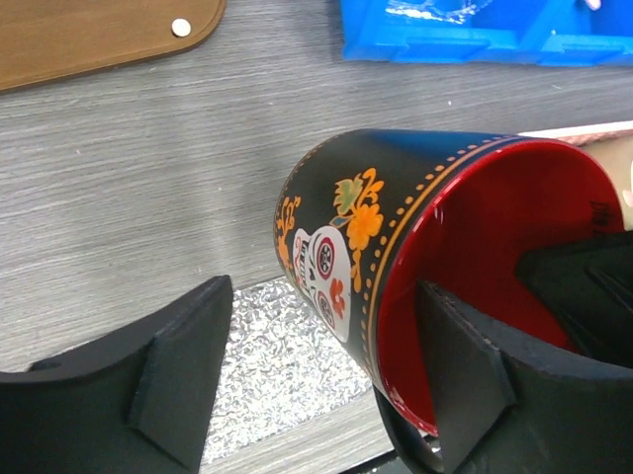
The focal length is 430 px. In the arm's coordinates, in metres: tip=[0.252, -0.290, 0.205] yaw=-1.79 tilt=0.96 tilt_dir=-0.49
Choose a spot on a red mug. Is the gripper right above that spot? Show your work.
Red mug: pixel (411, 206)
Going straight down, the gripper lands at: (320, 290)
Gap right in the image ≈ 0.013 m
Gap up in the image ≈ 0.025 m
Image right, in the arm's axes = (cos(yaw), sin(yaw)) = (cos(-1.79), sin(-1.79)) = (-0.217, -0.976)
Image up, in the arm's axes = (-sin(yaw), cos(yaw)) = (0.976, -0.217)
Move = gap right · image right + gap up · image up = 0.013 · (-0.217, -0.976) + 0.025 · (0.976, -0.217) = (0.022, -0.018) m
Goal = tip + move = (0.252, -0.290) + (0.022, -0.018) = (0.274, -0.308) m
Length of the move = √(0.022² + (-0.018)²) = 0.028 m
Lined up (within 0.02 m)? 0.028 ≥ 0.02, so no
